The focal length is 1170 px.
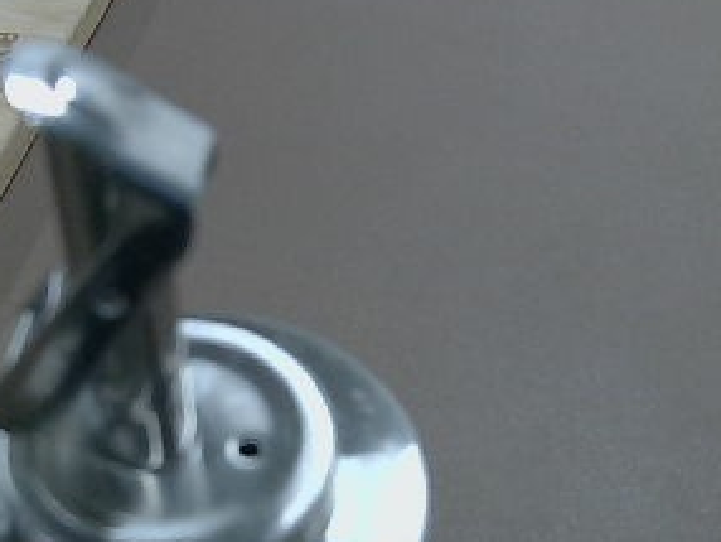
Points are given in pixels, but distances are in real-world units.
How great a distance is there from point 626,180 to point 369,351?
124 mm

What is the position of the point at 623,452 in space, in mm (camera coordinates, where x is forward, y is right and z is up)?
(331, 73, -51)

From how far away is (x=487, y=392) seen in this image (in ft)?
1.135

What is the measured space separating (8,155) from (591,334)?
20.6 centimetres

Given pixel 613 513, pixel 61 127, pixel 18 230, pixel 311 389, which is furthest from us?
pixel 18 230

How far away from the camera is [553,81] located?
0.467m

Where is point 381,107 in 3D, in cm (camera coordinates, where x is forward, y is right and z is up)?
(45.1, 0.7, 6.2)

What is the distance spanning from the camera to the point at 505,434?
334 millimetres

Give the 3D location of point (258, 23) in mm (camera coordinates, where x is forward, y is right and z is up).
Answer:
(492, -43, 102)

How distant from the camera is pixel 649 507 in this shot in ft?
1.043

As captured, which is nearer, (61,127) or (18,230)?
(61,127)

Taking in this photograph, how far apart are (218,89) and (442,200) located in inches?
4.15

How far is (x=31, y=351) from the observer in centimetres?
9.6

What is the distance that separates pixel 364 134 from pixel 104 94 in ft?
1.165

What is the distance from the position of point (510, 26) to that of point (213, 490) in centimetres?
41.5

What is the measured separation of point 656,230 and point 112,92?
0.338 m

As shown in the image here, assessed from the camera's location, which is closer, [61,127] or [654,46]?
[61,127]

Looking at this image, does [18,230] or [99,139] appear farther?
[18,230]

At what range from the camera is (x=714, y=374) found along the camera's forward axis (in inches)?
13.99

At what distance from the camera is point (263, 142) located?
0.432 m

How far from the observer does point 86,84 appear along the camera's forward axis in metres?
0.085

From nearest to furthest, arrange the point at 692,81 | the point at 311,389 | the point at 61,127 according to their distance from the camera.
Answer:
the point at 61,127, the point at 311,389, the point at 692,81

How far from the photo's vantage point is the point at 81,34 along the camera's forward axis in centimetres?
46.7
